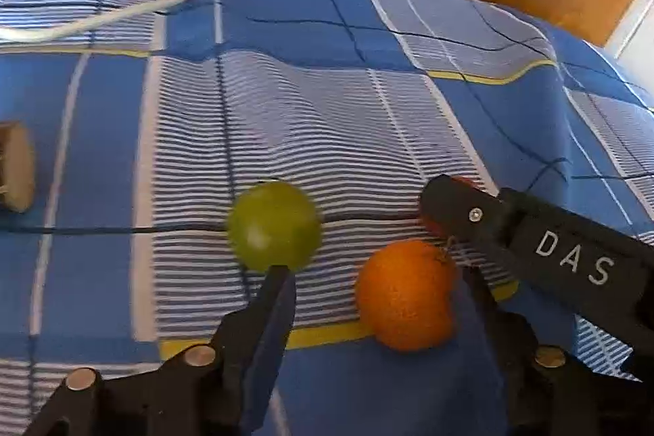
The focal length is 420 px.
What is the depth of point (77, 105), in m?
0.16
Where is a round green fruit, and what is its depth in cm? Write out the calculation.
Pixel: (275, 227)
Edges: (225, 228), (321, 226)
Size in the image = √((321 - 225)² + (228 - 226)²) = 96 px
Physical size ≈ 3.3 cm
Depth = focal length × physical size / size in the image = 420 × 3.3 / 96 = 14.4 cm
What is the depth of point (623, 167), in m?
0.30
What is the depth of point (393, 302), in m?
0.13
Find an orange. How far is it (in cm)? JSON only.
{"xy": [407, 298], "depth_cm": 12.5}
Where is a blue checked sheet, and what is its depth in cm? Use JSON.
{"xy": [106, 291], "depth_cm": 11.6}
